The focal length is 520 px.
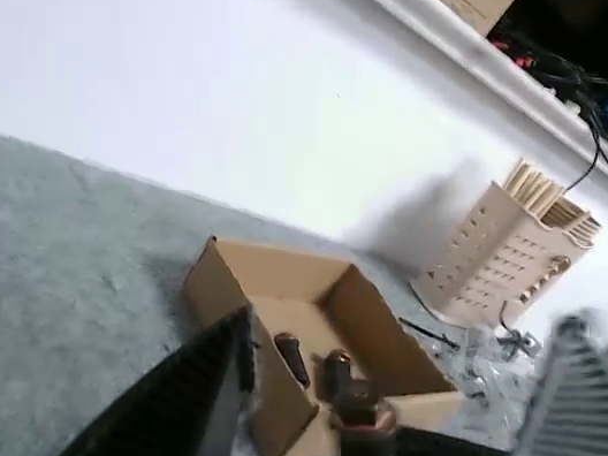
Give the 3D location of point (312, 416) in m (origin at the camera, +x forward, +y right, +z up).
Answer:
(0.267, 0.004, -0.098)

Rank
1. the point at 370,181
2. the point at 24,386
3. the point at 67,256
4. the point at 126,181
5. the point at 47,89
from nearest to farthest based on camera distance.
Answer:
the point at 24,386 < the point at 67,256 < the point at 47,89 < the point at 126,181 < the point at 370,181

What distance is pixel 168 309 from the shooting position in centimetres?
34.8

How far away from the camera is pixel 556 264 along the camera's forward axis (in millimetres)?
632

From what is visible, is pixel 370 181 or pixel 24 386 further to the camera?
pixel 370 181

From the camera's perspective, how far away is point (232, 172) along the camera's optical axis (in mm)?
518

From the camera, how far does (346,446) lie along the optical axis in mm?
140

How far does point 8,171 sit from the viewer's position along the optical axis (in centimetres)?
37.7

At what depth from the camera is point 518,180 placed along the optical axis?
2.155 feet

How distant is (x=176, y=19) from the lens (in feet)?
1.367

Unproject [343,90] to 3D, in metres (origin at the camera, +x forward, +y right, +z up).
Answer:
(0.517, 0.039, 0.135)

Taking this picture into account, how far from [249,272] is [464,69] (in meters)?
0.335

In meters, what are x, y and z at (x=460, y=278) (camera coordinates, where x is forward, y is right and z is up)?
(0.606, 0.180, -0.058)

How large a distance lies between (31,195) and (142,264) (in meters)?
0.092

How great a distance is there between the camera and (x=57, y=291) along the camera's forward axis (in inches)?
11.94

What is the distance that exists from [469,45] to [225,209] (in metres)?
0.292

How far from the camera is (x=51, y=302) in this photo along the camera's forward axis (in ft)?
0.962

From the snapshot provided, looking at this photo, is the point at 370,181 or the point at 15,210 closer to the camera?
the point at 15,210

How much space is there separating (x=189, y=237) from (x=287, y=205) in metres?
0.155

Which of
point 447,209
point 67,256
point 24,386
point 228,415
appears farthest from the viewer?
point 447,209

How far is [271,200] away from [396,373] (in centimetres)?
23.6

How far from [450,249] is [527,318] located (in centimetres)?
32.6

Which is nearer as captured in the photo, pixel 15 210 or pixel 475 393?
pixel 15 210
